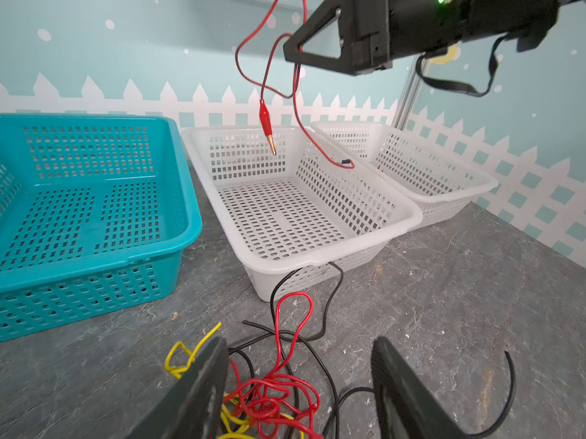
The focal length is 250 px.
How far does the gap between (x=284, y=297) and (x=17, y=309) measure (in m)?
0.241

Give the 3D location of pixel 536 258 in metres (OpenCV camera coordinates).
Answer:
(0.481, 0.073, 0.477)

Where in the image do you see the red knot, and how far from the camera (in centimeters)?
(272,400), 19.2 centimeters

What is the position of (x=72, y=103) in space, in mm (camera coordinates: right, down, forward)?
(-382, -189, 429)

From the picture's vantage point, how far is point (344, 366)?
0.270 meters

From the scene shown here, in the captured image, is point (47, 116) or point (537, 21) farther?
point (47, 116)

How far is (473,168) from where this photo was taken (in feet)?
1.664

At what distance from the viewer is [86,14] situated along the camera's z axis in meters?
0.381

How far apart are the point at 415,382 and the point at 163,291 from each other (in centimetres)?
28.5

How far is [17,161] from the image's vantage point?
0.390 metres

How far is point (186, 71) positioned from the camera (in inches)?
18.86

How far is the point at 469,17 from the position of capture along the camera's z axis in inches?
6.94

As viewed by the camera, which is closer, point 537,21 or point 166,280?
point 537,21

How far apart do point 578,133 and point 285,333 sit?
0.690m

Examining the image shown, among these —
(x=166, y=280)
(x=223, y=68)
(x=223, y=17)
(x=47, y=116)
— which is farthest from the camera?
(x=223, y=68)

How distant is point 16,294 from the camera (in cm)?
20.0

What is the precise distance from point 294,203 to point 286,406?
0.320 metres

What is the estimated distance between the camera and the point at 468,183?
1.684ft
